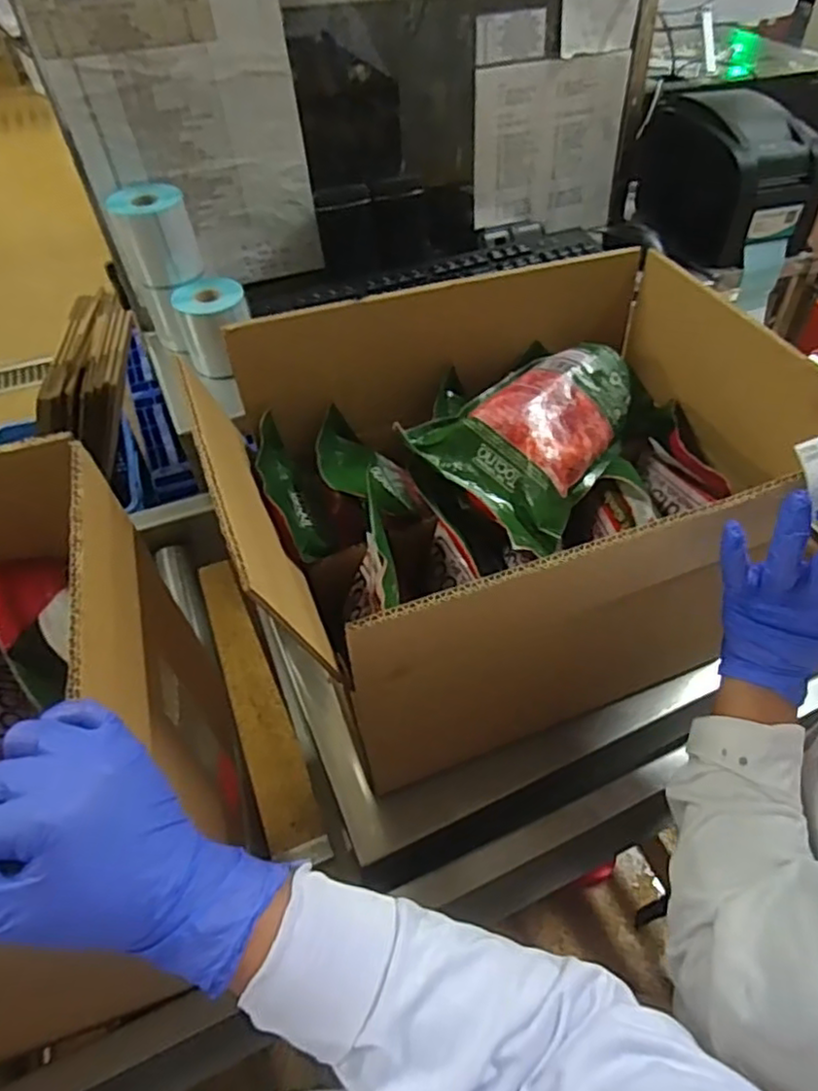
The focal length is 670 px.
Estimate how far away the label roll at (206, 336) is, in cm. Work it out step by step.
Edges: (210, 277), (210, 379)
Physical size ≈ 10.7 cm
Size in the image = 379 - 277 = 102 px
Distance = focal length * physical size / size in the image = 670 * 10.7 / 102 = 70.3 cm
